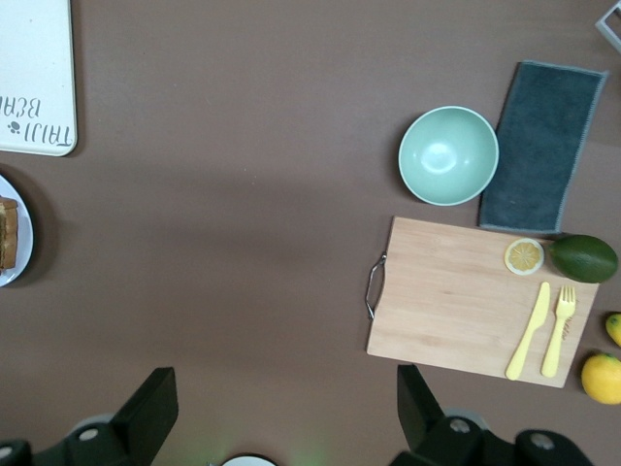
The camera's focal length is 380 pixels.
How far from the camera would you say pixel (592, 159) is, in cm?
Close to 54.3 cm.

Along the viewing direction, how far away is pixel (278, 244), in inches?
I'd estimate 23.9 in.

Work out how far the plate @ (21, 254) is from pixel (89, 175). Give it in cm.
approx 17.4 cm

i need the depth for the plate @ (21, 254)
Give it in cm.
61.2 cm.

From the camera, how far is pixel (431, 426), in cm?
11.1 cm or so.

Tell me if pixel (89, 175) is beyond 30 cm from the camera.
yes

